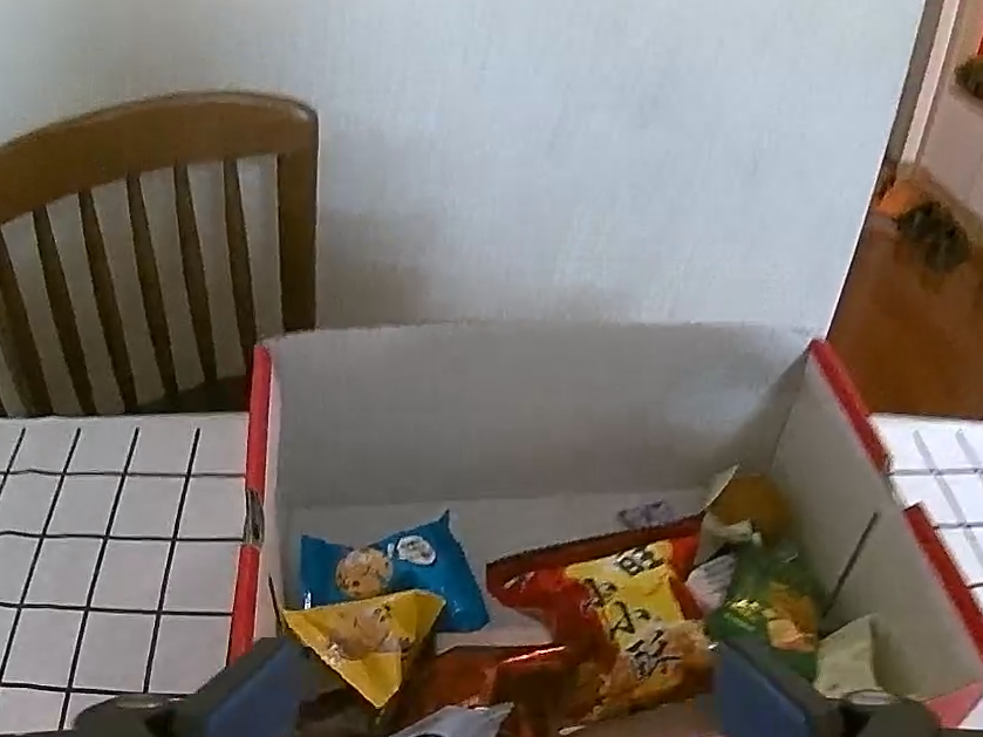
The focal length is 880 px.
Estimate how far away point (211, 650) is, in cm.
39.1
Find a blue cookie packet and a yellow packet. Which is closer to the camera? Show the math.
Blue cookie packet: at (409, 559), depth ≈ 39.4 cm
Yellow packet: at (363, 637), depth ≈ 35.0 cm
Compare the depths: 35.0 < 39.4
Closer: yellow packet
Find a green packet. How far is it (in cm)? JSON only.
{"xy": [773, 601], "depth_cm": 37.8}
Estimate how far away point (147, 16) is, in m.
0.89
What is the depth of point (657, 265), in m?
1.26
